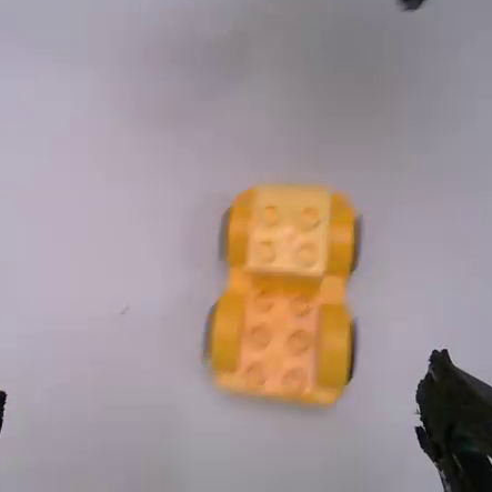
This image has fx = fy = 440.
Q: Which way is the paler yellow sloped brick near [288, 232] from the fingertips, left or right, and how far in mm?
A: 35 mm to the right
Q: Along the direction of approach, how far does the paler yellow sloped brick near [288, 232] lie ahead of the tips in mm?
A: ~96 mm
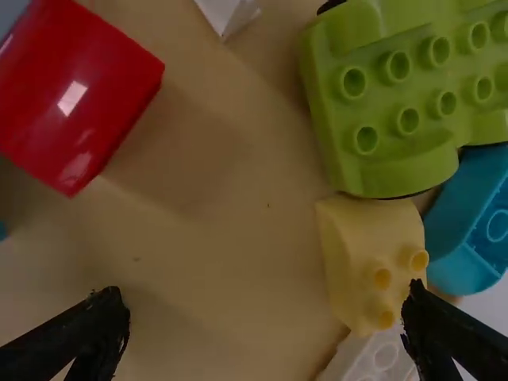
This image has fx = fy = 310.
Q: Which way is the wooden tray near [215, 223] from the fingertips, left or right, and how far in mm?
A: 16 mm to the left
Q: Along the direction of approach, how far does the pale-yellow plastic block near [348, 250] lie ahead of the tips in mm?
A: ~13 mm
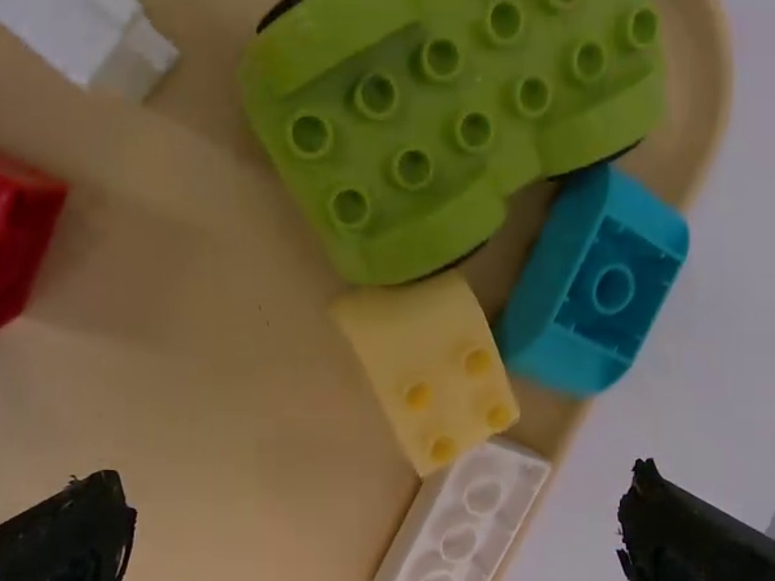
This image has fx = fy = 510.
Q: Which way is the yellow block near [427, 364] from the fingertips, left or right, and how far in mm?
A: 13 mm to the right
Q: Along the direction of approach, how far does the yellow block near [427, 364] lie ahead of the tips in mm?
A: ~35 mm
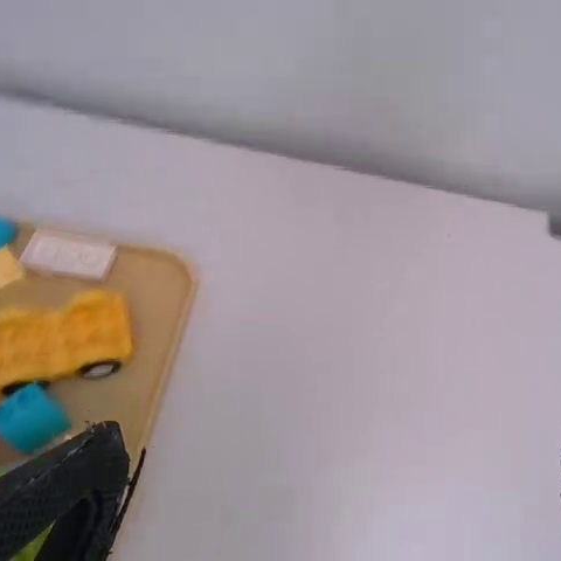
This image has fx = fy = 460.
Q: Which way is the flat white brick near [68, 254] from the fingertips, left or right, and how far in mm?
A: 221 mm to the left
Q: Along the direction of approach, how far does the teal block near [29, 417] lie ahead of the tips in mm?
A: ~154 mm
